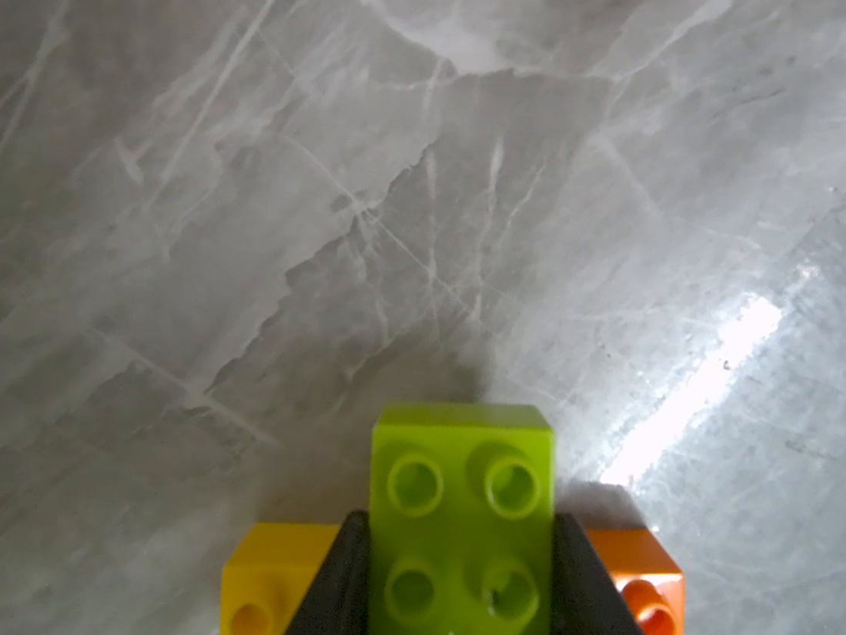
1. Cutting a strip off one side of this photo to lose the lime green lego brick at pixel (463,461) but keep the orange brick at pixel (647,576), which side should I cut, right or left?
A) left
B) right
A
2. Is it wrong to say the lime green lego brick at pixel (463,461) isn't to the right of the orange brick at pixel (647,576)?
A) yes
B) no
B
